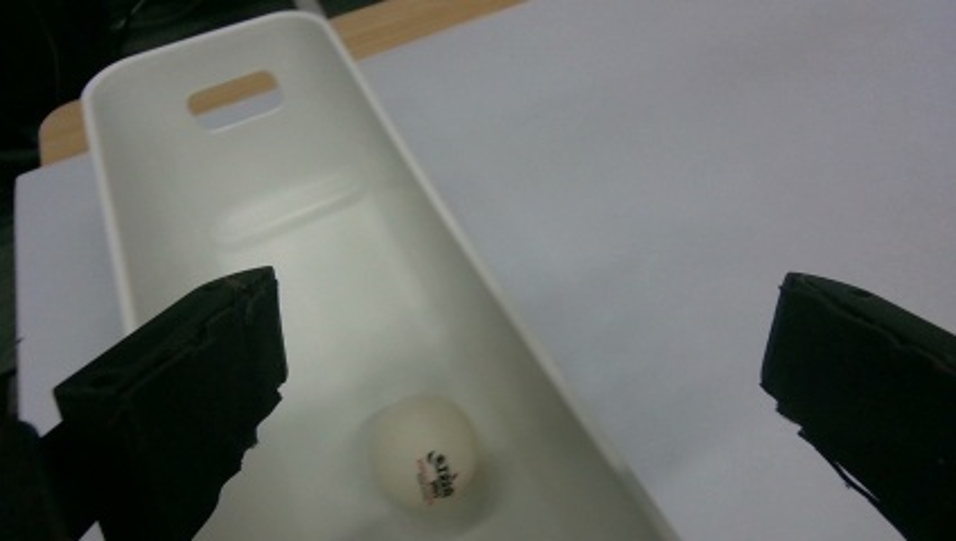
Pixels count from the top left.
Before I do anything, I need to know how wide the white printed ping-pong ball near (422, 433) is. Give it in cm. 3.7
